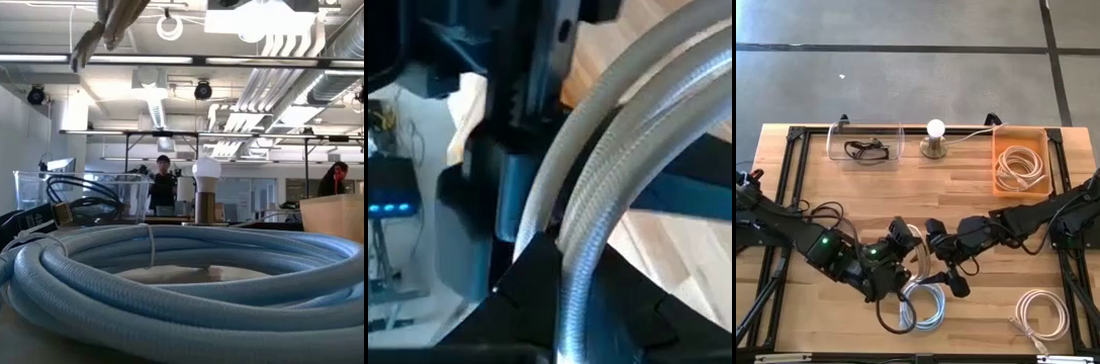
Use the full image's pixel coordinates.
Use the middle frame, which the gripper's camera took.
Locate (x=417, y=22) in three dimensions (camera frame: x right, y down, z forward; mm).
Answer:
(-34, -40, 113)

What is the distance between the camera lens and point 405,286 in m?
3.647

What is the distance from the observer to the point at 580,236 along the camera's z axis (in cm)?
8.9

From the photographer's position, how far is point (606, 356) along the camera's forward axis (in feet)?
0.251

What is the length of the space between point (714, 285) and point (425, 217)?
3366 millimetres

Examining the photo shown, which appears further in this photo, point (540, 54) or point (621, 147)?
point (540, 54)

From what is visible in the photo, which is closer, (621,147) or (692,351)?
(692,351)

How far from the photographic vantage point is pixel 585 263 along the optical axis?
88mm

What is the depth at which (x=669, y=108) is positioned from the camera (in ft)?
0.284

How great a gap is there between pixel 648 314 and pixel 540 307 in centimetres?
1.6

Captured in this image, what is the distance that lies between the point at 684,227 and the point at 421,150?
11.309 feet

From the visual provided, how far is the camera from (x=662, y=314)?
0.221ft

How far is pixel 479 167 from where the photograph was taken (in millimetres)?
125

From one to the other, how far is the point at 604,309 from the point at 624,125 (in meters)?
0.036

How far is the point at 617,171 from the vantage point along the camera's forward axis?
87 millimetres

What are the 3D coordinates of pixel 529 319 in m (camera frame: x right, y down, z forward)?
(-0.003, 0.020, 0.066)

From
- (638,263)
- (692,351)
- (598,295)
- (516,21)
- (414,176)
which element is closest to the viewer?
(692,351)
